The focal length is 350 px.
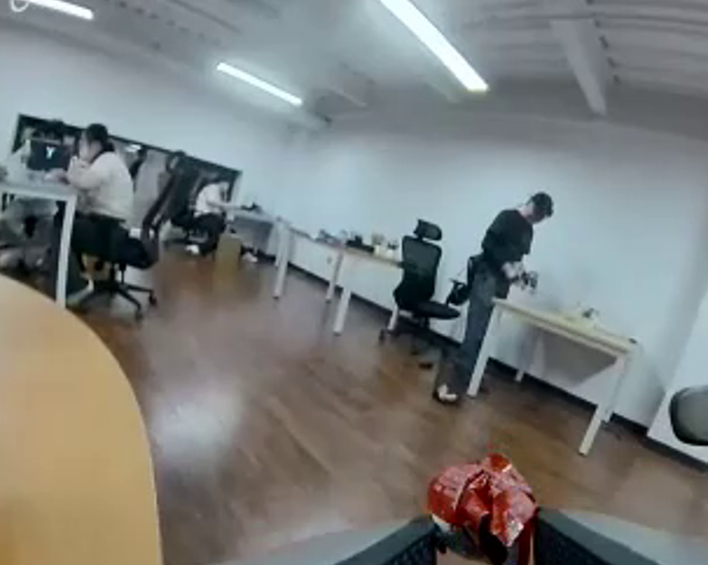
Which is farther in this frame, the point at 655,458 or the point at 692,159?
the point at 692,159

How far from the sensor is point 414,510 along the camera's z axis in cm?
109.5

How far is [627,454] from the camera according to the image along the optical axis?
1707 mm

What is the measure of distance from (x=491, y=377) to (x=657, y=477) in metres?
1.59

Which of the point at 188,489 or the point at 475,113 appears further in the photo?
the point at 475,113

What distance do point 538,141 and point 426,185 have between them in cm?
136.1

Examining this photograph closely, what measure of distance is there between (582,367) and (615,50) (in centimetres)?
267.5

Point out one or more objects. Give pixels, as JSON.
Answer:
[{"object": "person", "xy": [101, 183]}]

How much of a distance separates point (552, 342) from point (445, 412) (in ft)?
4.76

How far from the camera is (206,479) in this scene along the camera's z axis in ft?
3.58

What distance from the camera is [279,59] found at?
4.14 m

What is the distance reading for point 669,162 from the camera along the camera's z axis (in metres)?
2.10

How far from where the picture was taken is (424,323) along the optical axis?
368.8 cm

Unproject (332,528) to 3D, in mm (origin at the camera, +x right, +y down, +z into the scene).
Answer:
(-111, 738, 968)

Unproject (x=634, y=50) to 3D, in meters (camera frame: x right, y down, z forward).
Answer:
(1.895, -1.895, 1.917)

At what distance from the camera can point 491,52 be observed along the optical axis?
9.734 feet

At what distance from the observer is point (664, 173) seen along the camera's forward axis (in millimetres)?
2129

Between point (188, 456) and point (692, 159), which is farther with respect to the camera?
point (692, 159)
